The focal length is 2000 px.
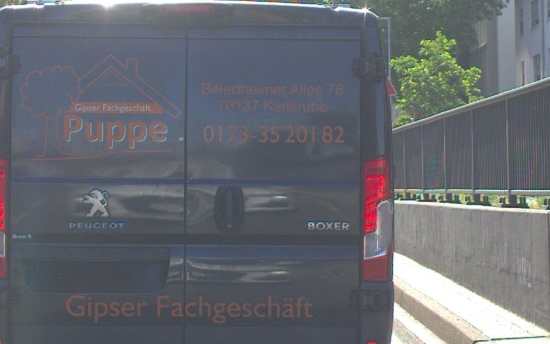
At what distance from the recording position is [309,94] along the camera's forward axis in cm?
938

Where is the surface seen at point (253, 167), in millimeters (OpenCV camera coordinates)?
(-102, -23, 9423)

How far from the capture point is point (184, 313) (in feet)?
30.6

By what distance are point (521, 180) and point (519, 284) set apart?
2312 mm

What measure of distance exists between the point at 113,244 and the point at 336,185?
108 cm

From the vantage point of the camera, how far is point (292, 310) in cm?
940

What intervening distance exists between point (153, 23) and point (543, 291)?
6056mm

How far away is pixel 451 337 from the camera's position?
15.6m

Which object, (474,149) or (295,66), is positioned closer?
(295,66)

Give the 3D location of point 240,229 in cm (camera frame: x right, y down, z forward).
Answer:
(-16, 27, 935)

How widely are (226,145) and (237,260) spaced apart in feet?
1.76

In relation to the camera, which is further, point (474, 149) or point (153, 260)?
point (474, 149)

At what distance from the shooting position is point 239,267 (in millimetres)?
9388

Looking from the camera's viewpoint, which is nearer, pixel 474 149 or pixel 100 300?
pixel 100 300

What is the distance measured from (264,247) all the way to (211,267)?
270mm

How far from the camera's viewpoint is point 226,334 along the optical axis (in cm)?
926

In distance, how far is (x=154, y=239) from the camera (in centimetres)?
932

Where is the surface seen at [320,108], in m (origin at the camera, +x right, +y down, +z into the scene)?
(0.21, -0.30, 9.36)

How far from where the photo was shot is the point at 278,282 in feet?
30.6

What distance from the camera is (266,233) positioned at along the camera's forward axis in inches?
370

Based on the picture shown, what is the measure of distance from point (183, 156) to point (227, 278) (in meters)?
0.60
